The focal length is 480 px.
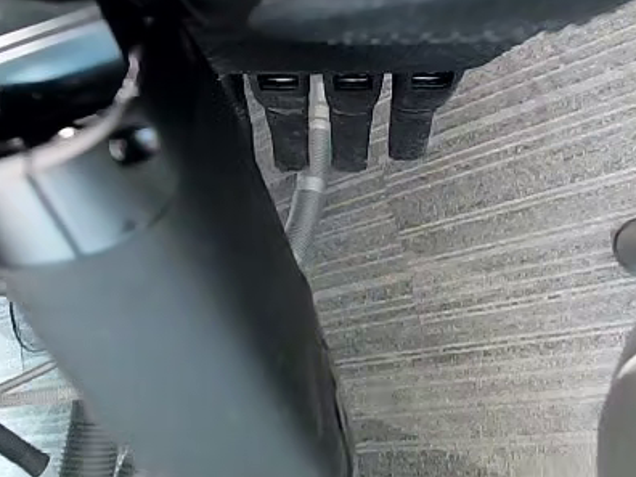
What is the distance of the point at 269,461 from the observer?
2.79 inches

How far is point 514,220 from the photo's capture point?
60.6cm

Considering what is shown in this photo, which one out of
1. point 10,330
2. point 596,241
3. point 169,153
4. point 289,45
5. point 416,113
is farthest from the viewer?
point 10,330

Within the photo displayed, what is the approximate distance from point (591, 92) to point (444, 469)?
1.677ft

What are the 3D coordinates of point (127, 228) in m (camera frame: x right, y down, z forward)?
(-0.018, -0.001, 0.047)

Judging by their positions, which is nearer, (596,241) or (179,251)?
(179,251)

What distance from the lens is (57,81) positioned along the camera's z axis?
49 millimetres

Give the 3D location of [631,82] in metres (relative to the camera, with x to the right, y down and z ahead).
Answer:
(0.356, -0.177, 0.536)

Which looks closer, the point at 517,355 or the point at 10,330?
the point at 517,355

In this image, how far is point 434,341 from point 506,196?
215 millimetres

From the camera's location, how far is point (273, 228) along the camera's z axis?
0.219 ft

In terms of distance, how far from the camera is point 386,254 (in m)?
0.696

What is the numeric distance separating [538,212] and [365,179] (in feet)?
0.793

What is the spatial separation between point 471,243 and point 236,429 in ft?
1.990

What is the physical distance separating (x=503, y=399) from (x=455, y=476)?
12.5 cm

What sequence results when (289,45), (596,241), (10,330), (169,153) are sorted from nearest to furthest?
(169,153) → (289,45) → (596,241) → (10,330)

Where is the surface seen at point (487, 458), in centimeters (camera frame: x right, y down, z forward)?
(21.3, 27.7, 63.1)

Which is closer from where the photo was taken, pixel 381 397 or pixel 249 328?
pixel 249 328

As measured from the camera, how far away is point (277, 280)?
6.5 centimetres

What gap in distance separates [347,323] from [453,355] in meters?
0.160

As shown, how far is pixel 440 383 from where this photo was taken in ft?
2.161

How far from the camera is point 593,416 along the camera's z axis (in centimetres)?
57.1

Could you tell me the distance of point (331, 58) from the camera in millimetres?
88
